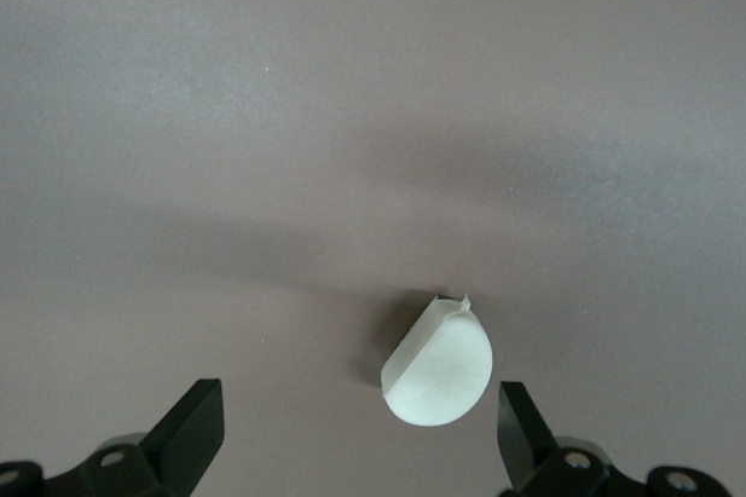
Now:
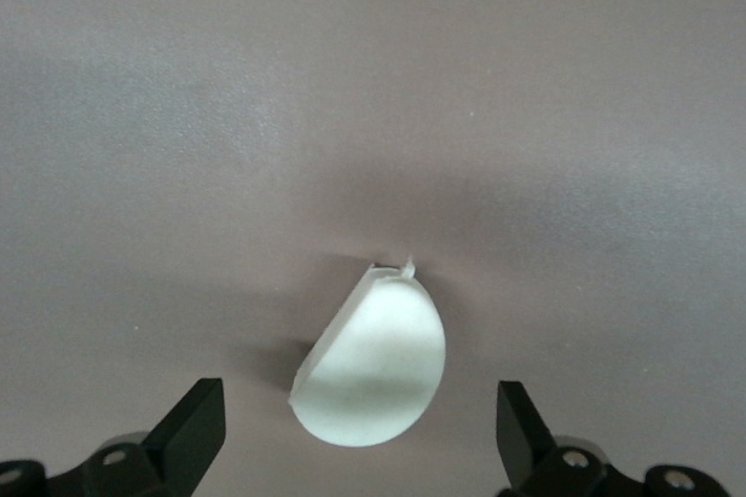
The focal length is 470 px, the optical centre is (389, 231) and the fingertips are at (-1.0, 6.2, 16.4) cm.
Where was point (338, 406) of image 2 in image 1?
[418, 400]
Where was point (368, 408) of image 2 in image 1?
[438, 401]
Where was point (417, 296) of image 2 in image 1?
[473, 326]
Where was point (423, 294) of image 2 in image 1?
[477, 324]
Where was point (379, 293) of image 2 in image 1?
[447, 325]
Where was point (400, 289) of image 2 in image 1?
[461, 322]
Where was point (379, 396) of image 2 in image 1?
[446, 393]
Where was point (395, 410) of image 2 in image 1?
[458, 402]
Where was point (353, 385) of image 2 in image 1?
[428, 386]
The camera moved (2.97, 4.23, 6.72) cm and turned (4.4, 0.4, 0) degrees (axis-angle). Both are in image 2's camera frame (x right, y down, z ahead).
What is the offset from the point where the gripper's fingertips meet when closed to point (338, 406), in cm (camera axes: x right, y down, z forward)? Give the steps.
Match in image 1: (418, 400)
Lens distortion: small
With the camera's turn undone = (418, 400) rotated by (-4.4, -0.4, 0) degrees = (416, 442)
Shift in x = 416 - 338 = 78 px
Pixels from centre = 416 - 389 = 27 px
Depth = (focal length * move right - pixels from centre * move ahead) / shift = (470 * 2.97 - 27 * 6.72) / 78 = (1395.9 - 181.44) / 78 = 1214.46 / 78 = 15.6 cm
Right of the camera = (x - centre x) * depth / focal length = (338 - 389) * 15.6 / 470 = -1.7 cm
Down from the camera = (y - centre y) * depth / focal length = (406 - 231) * 15.6 / 470 = 5.8 cm
From the fingertips = (right, down, depth) - fingertips = (-1.7, 5.8, 15.6) - (-1.0, 6.2, 16.4) = (-0.7, -0.4, -0.8) cm
Between the fingers? yes
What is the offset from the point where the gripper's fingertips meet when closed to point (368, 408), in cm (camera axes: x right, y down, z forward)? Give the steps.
Match in image 1: (438, 401)
Lens distortion: small
With the camera's turn undone = (438, 401) rotated by (-4.4, -0.4, 0) degrees = (436, 443)
Shift in x = 436 - 368 = 68 px
Pixels from centre = 436 - 389 = 47 px
Depth = (focal length * move right - pixels from centre * move ahead) / shift = (470 * 2.97 - 47 * 6.72) / 68 = (1395.9 - 315.84) / 68 = 1080.06 / 68 = 15.9 cm
Right of the camera = (x - centre x) * depth / focal length = (368 - 389) * 15.9 / 470 = -0.7 cm
Down from the camera = (y - centre y) * depth / focal length = (408 - 231) * 15.9 / 470 = 6.0 cm
From the fingertips = (right, down, depth) - fingertips = (-0.7, 6.0, 15.9) - (-1.0, 6.2, 16.4) = (0.3, -0.2, -0.5) cm
Between the fingers? yes
